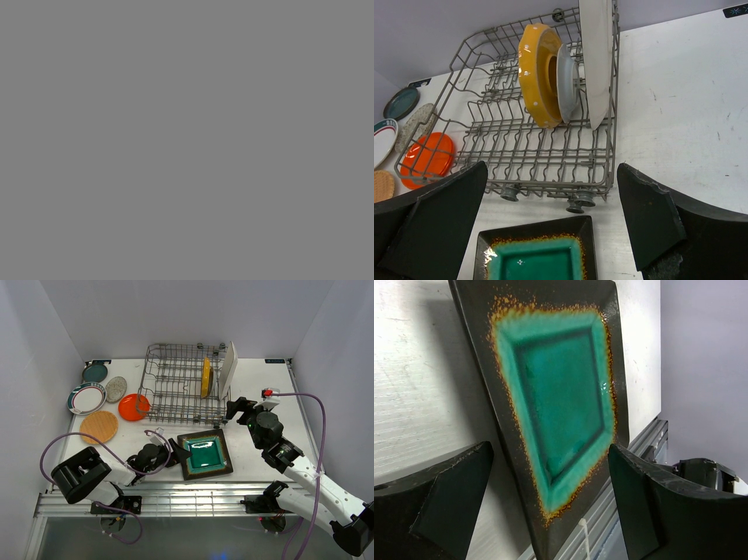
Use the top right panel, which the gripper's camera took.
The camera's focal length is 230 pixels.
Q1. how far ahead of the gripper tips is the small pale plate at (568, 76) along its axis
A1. 257 millimeters in the pointing direction.

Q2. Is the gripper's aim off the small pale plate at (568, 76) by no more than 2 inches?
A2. No

